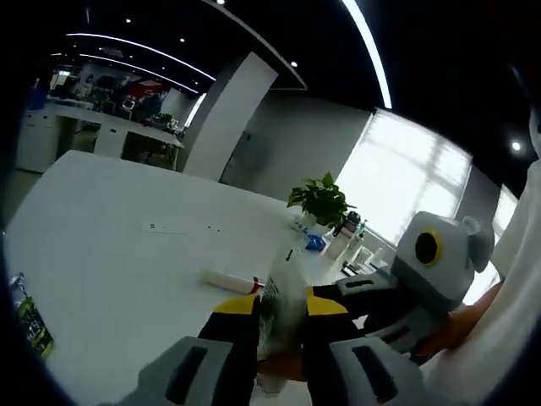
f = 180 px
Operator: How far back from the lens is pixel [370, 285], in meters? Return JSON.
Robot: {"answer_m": 0.127}
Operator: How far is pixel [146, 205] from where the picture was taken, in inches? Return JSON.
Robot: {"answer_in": 17.7}
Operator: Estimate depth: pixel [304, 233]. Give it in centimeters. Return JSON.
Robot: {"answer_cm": 87.1}
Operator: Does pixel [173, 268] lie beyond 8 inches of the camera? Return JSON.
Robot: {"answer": true}
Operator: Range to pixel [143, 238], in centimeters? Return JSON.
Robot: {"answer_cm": 33.2}
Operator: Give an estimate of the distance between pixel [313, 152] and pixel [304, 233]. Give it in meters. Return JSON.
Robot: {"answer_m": 2.108}
